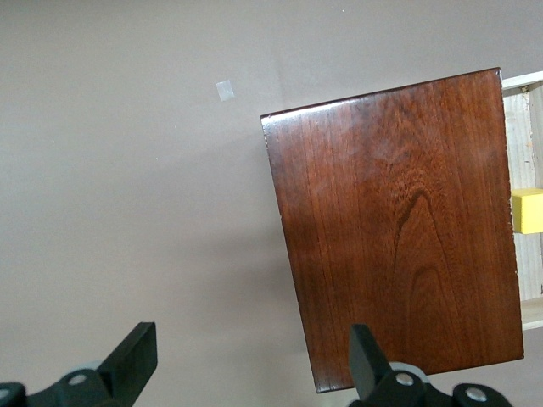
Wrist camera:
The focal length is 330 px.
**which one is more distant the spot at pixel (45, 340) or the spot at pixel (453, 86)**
The spot at pixel (45, 340).

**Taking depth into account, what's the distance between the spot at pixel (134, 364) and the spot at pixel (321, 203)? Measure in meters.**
0.270m.

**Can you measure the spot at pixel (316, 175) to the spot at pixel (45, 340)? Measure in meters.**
0.638m.

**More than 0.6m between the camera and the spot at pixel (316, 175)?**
No.

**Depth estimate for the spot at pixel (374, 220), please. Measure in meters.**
0.370m.

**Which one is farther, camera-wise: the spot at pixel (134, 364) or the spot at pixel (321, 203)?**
The spot at pixel (321, 203).

